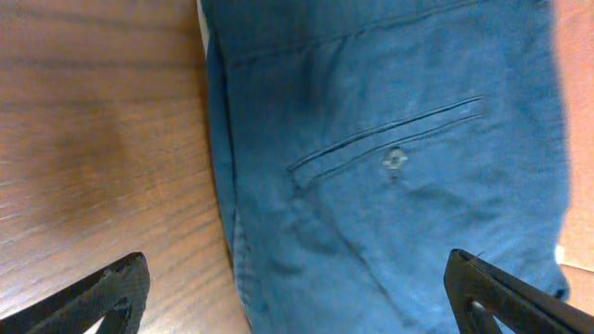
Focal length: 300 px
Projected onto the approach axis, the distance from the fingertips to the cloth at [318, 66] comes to 4 in.
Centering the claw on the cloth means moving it 1 in right and 2 in up.
